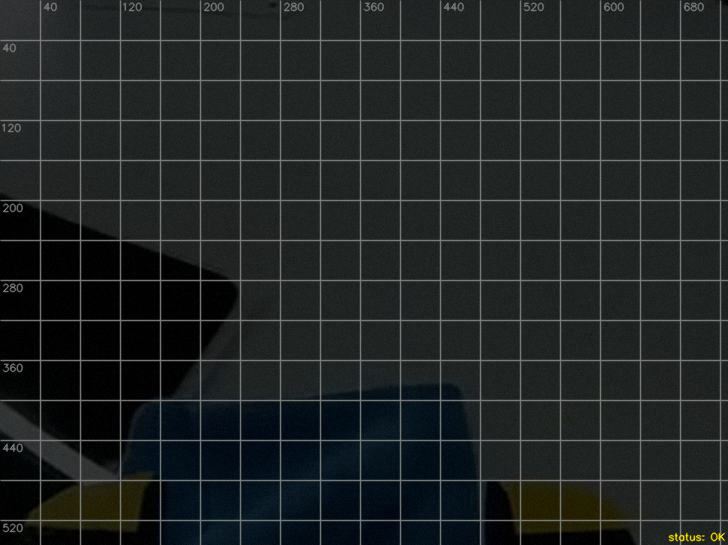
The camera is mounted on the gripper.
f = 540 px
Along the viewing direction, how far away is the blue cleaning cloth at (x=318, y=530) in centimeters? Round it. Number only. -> 14
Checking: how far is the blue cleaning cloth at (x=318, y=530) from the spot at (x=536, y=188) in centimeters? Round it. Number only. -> 21
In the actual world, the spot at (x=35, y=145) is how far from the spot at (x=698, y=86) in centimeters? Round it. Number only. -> 56
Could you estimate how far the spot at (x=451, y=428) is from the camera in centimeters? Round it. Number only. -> 17
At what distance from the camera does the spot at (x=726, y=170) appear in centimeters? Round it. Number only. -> 32
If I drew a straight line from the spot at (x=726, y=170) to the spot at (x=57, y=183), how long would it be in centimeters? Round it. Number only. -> 43
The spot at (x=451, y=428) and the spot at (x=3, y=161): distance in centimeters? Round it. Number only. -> 30
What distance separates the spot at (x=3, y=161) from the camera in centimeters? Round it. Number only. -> 28
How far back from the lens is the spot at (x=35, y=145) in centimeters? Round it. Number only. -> 29
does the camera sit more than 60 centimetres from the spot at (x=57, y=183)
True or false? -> false
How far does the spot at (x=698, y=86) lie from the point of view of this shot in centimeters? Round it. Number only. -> 43
